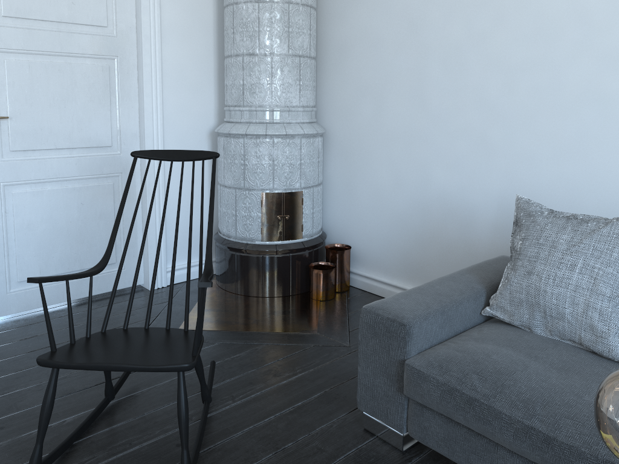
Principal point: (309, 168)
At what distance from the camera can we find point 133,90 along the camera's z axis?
3335 mm

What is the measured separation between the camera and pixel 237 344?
106 inches

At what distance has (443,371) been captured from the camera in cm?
171

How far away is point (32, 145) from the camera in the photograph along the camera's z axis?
9.76 feet

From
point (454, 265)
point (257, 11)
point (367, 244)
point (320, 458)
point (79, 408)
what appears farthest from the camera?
point (367, 244)

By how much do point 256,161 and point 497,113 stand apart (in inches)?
55.9

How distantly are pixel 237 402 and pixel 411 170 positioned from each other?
163 cm

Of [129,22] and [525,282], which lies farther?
[129,22]

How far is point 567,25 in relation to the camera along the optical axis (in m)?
2.44

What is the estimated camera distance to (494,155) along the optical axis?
275cm

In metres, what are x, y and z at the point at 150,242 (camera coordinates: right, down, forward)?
(-1.02, 0.48, 3.42)

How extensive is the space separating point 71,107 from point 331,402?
7.15 feet

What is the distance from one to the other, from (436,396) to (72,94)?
2.55 metres

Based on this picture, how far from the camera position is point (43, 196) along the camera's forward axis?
3.04 m

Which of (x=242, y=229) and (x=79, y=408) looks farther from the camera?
(x=242, y=229)

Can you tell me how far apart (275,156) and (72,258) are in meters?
1.36

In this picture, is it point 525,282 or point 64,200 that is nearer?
point 525,282

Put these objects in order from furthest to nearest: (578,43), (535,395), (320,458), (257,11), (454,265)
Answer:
(257,11)
(454,265)
(578,43)
(320,458)
(535,395)

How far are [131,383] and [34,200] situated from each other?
4.23 ft

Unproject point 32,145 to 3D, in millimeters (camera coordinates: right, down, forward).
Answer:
(-1547, -130, 2977)

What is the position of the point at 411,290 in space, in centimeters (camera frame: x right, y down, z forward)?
(40, 48, 208)

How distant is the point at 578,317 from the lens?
5.88 feet

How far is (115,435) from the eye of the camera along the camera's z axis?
1.95 meters
